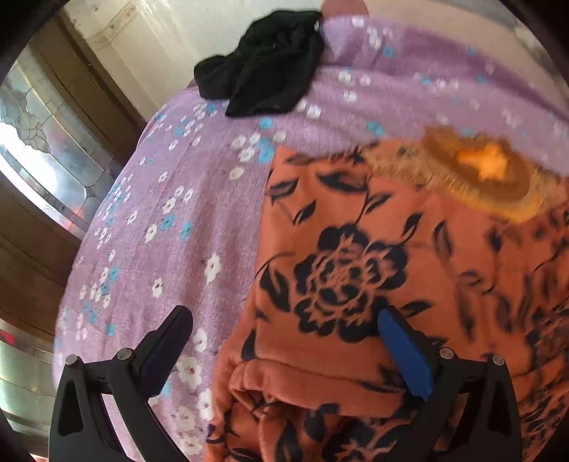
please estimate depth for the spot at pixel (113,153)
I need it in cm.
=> I'd say 63.2 cm.
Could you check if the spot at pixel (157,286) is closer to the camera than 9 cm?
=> No.
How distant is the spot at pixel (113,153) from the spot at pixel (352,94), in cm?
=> I get 89.8 cm.
